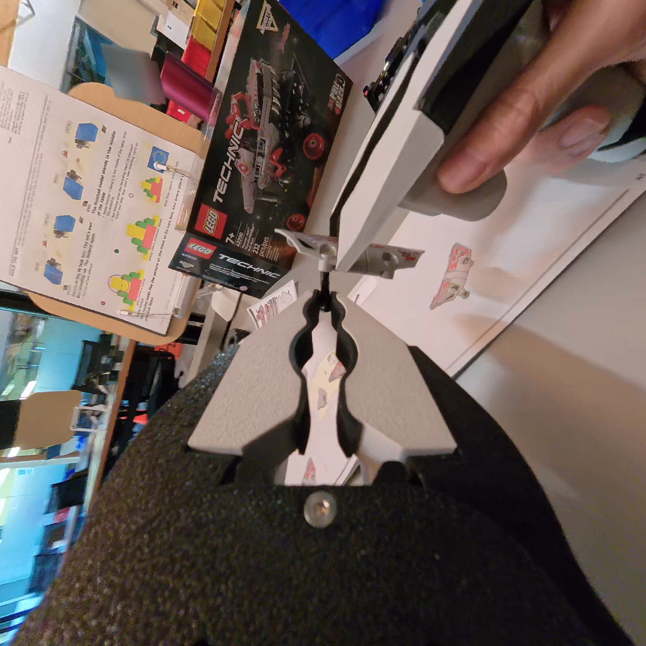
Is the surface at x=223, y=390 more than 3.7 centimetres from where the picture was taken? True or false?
True

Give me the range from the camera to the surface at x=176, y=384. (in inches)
90.6 inches

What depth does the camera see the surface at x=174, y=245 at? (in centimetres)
42.3 centimetres

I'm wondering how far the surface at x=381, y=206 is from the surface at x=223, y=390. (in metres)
0.089 metres

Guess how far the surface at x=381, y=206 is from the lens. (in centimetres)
10.7 centimetres

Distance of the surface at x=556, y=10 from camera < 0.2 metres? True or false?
True

